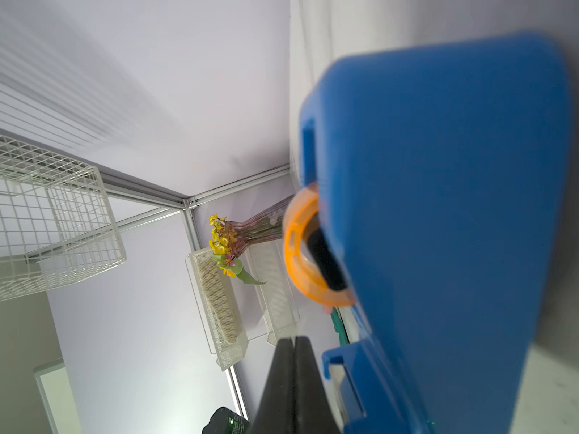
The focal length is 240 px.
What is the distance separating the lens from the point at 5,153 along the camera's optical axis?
0.997 feet

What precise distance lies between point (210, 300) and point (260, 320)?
21.7 cm

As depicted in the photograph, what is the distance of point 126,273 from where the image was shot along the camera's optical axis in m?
0.875

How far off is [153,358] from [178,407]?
178 mm

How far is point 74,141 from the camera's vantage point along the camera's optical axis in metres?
0.360

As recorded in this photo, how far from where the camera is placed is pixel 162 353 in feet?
2.815

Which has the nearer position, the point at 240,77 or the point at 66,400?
the point at 240,77

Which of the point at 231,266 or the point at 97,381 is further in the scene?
the point at 97,381

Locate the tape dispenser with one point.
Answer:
[437, 225]

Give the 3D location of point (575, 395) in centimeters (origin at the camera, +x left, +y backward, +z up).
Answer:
(-8.4, -7.2, -4.9)

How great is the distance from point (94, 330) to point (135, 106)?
0.879 meters

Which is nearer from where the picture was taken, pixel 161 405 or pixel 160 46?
pixel 160 46

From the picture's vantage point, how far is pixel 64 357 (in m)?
0.866

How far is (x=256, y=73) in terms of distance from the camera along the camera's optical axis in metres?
0.346

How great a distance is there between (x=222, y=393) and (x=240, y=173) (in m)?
0.704

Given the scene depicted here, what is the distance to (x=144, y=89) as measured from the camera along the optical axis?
0.307m

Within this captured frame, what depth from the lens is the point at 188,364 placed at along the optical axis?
85.4 centimetres

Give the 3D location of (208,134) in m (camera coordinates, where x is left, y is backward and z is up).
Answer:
(0.157, -0.471, 0.150)
